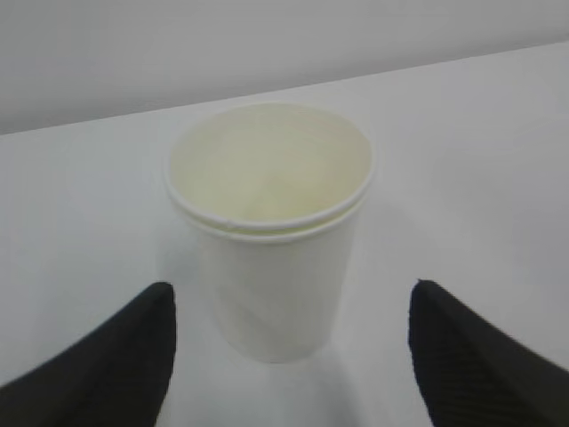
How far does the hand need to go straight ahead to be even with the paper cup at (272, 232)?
0.5 centimeters
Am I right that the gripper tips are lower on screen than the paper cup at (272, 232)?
yes
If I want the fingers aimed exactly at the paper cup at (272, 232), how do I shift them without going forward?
0.6 centimeters to the left and 2.6 centimeters up
